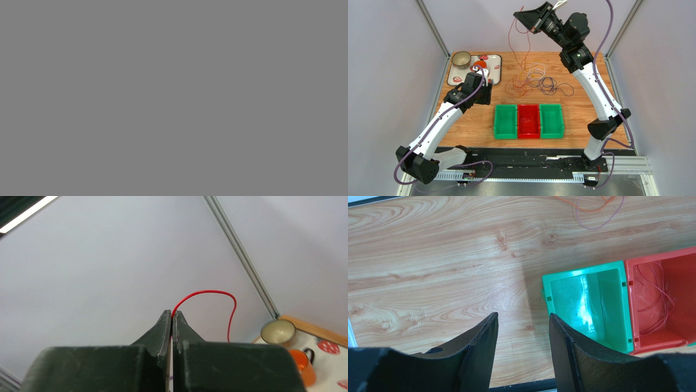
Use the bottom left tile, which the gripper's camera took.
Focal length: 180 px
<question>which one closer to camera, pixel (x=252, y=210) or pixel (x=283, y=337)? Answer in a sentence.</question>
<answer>Of the two, pixel (x=252, y=210) and pixel (x=283, y=337), the one nearest the camera is pixel (x=252, y=210).</answer>
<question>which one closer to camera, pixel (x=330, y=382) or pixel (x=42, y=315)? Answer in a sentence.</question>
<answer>Of the two, pixel (x=330, y=382) and pixel (x=42, y=315), the one nearest the camera is pixel (x=330, y=382).</answer>
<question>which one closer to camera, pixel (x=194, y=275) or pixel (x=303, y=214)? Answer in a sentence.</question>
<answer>Of the two, pixel (x=194, y=275) and pixel (x=303, y=214), the one nearest the camera is pixel (x=303, y=214).</answer>
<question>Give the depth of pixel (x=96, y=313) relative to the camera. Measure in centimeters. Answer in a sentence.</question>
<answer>From the lens, pixel (x=96, y=313) is about 68.4 cm away.</answer>
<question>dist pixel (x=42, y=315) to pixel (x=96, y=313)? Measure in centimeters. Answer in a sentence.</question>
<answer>From pixel (x=42, y=315) to pixel (x=96, y=313) it is 18.8 cm.</answer>
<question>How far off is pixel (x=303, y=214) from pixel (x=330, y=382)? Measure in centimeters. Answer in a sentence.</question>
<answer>Pixel (x=330, y=382) and pixel (x=303, y=214) are 50.1 cm apart.</answer>
